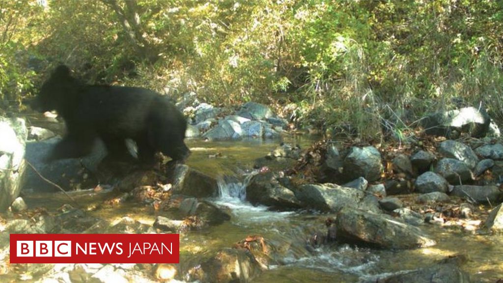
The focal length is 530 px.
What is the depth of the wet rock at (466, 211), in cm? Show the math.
Endpoints: (466, 203), (466, 218)
Real size: about 18.8 cm
Apparent size = 218 - 203 = 15 px
Depth = focal length * real size / apparent size = 530 * 18.8 / 15 = 664.3 cm
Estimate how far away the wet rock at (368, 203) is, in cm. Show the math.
Endpoints: (358, 207), (380, 207)
Real size: about 28.7 cm
Apparent size = 380 - 358 = 22 px
Depth = focal length * real size / apparent size = 530 * 28.7 / 22 = 691.4 cm
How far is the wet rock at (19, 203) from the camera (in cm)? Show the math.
Endpoints: (10, 206), (27, 206)
Real size: about 19.9 cm
Apparent size = 27 - 10 = 17 px
Depth = focal length * real size / apparent size = 530 * 19.9 / 17 = 620.4 cm
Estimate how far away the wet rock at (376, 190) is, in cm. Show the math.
Endpoints: (366, 190), (386, 190)
Real size: about 26.9 cm
Apparent size = 386 - 366 = 20 px
Depth = focal length * real size / apparent size = 530 * 26.9 / 20 = 712.9 cm
